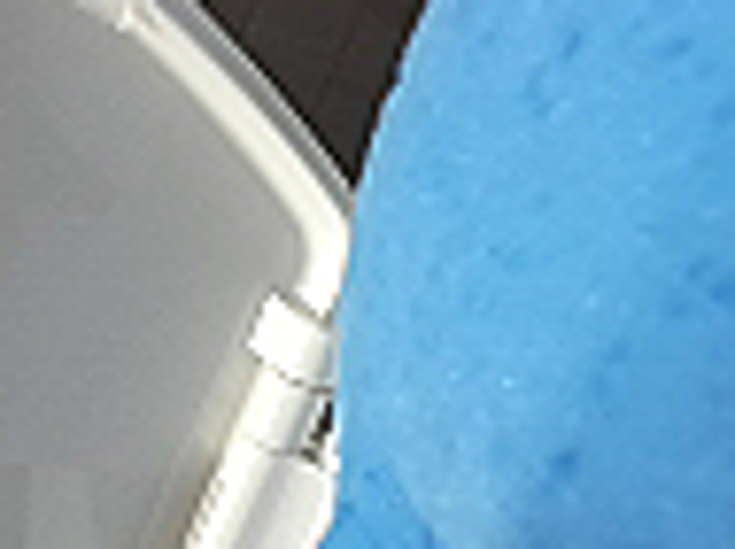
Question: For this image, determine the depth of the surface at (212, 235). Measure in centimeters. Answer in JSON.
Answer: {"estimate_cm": 20.9}

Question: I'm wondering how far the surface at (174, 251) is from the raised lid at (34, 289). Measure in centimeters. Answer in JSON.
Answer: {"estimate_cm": 3.8}

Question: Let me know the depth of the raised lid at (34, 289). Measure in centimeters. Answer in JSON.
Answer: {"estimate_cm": 20.1}

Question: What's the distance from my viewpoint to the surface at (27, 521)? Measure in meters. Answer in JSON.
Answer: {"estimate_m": 0.215}

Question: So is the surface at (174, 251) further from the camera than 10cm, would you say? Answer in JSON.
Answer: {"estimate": true}

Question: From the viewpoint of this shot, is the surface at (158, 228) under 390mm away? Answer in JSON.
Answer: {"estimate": true}

